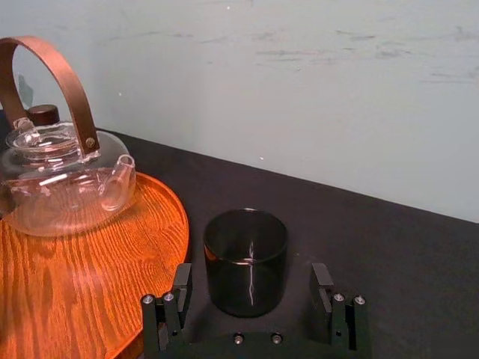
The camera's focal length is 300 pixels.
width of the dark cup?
5.7 centimetres

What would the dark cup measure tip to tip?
8.3 centimetres

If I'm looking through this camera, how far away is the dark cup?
25.5 centimetres

